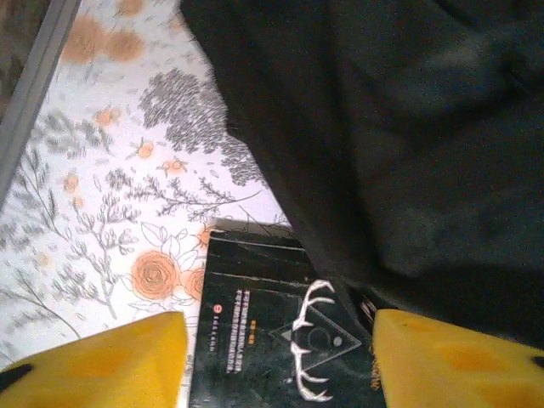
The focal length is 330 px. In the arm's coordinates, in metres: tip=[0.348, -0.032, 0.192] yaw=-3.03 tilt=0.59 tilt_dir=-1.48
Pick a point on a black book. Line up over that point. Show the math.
Black book: pixel (255, 293)
Spot straight below the gripper: (276, 279)
Gap right in the picture ~ -0.016 m
Gap up in the picture ~ -0.010 m
Picture right, in the arm's axes = (cos(yaw), sin(yaw)) = (cos(-3.03), sin(-3.03)) = (-0.994, -0.111)
Picture up, in the arm's axes = (-sin(yaw), cos(yaw)) = (0.111, -0.994)
Move = gap right * picture right + gap up * picture up = -0.016 * (-0.994, -0.111) + (-0.010) * (0.111, -0.994) = (0.015, 0.012) m
Target = tip + move = (0.348, -0.032) + (0.015, 0.012) = (0.363, -0.020) m
Distance to move = sqrt(0.015**2 + 0.012**2) = 0.019 m
Lined up to begin with (within 0.02 m)? 0.019 < 0.02, so yes
